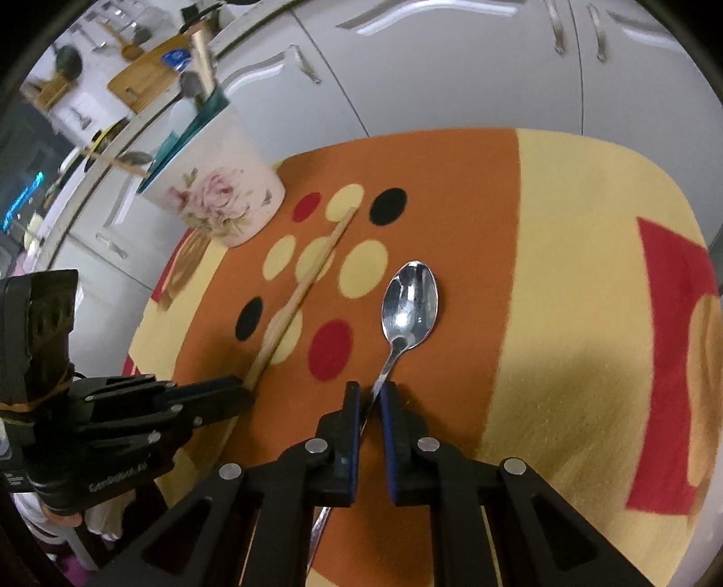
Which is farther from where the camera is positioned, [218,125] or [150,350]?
[150,350]

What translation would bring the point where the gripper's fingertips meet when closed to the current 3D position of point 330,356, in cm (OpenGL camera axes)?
(-2.0, 1.7, -2.2)

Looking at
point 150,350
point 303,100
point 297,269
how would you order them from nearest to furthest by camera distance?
1. point 297,269
2. point 150,350
3. point 303,100

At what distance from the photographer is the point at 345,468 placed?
0.241ft

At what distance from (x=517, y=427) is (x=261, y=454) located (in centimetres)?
13.7

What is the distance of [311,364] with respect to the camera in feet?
0.508

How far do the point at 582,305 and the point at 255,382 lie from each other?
19.1cm

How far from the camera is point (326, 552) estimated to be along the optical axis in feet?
0.344

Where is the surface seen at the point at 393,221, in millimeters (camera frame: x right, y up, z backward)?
(19, 65, -174)

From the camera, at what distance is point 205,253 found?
0.281 meters

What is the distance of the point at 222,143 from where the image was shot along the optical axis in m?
0.165

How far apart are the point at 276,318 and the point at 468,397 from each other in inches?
5.13

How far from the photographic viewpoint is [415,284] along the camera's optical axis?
13.5 centimetres

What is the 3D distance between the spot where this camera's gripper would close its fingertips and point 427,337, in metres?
0.041

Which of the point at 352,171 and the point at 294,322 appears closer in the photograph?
the point at 294,322

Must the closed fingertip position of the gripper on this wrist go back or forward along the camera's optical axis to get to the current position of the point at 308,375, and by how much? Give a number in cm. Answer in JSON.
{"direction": "forward", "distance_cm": 2.3}

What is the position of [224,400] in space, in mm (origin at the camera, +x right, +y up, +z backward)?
(-81, -47, -144)

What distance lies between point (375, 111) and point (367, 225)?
0.446 meters

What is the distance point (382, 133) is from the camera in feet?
1.637

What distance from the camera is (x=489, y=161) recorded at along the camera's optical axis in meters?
0.163

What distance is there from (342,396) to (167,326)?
242 mm

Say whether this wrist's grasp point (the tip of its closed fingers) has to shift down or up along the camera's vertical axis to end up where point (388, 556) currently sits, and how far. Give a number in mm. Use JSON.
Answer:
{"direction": "down", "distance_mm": 73}

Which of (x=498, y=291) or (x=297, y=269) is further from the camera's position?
(x=297, y=269)

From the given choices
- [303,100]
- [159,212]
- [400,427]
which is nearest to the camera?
[400,427]

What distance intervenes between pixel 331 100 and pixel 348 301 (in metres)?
0.531

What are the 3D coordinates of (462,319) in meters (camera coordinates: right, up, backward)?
(0.048, 0.000, -0.129)

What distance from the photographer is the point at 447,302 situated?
136 millimetres
